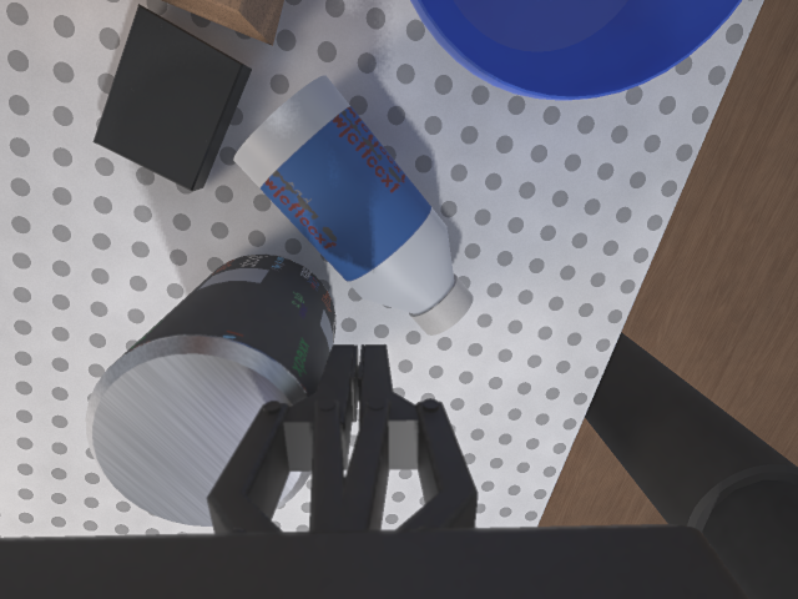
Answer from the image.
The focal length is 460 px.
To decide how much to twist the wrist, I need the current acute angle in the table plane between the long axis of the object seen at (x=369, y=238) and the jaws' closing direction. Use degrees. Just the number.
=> 50
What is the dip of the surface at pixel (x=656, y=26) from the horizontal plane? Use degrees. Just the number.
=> 53
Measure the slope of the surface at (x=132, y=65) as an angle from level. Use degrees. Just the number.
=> 0
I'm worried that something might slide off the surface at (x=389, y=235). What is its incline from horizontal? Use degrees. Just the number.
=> 12
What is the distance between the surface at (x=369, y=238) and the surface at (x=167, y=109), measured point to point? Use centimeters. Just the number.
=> 10.5
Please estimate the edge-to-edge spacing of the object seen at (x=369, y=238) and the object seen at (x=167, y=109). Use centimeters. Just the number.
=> 1.5
